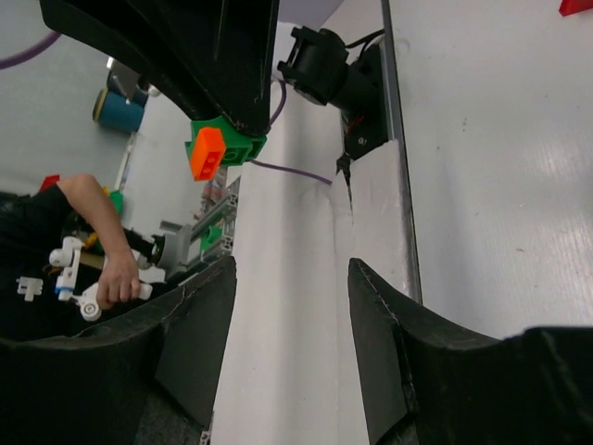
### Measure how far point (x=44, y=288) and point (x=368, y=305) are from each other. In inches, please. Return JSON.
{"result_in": 36.6}

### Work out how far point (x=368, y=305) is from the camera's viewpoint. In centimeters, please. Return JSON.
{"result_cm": 9.9}

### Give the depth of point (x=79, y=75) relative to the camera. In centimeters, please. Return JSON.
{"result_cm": 245.5}

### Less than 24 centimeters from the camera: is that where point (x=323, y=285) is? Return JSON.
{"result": false}

